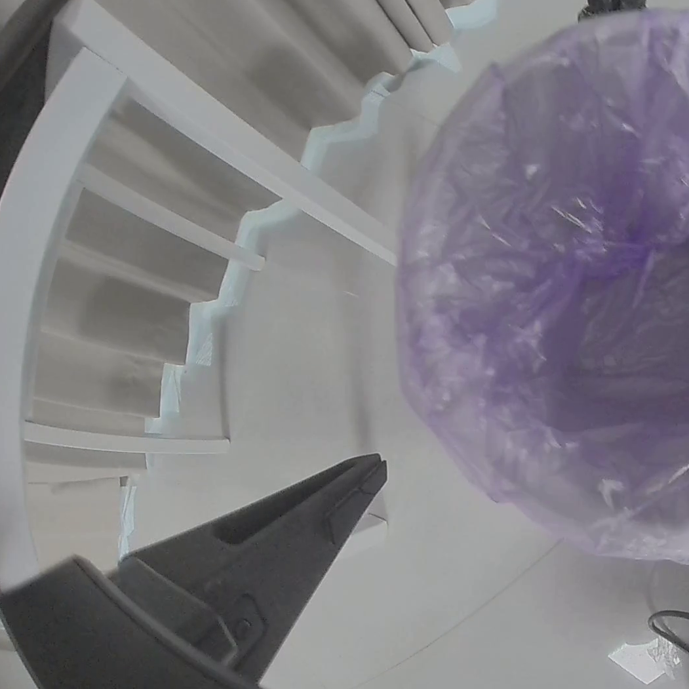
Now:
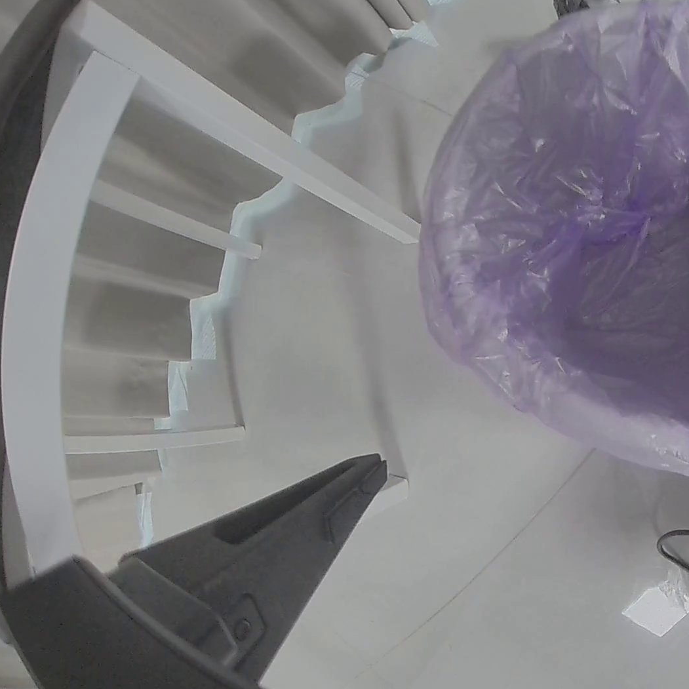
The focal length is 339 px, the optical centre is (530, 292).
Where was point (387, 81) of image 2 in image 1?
[404, 103]
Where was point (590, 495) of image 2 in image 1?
[580, 561]
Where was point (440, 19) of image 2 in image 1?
[465, 44]
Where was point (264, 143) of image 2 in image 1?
[256, 159]
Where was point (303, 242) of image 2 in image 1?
[305, 260]
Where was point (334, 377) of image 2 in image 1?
[322, 403]
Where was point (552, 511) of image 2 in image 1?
[537, 574]
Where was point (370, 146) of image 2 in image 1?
[382, 167]
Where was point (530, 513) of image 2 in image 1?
[512, 573]
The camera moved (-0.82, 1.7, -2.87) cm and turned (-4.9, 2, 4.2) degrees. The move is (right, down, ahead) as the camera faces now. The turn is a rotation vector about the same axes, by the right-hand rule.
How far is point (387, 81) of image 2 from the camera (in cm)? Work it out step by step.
Same point in image 1: (404, 103)
Lens distortion: too large to triangulate
Depth ≈ 53.4 cm
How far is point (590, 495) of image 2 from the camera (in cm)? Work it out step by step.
Same point in image 1: (580, 561)
Lens distortion: too large to triangulate
Depth ≈ 32.7 cm
